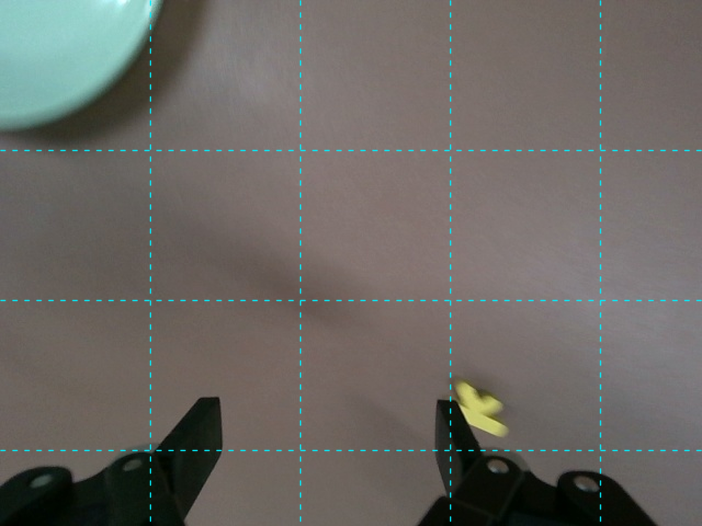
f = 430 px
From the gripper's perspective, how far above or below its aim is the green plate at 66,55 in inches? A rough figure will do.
up by 7

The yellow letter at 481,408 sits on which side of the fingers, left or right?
right

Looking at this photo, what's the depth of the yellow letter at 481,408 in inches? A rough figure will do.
10

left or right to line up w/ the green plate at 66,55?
left

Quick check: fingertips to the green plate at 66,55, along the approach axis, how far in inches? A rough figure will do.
3

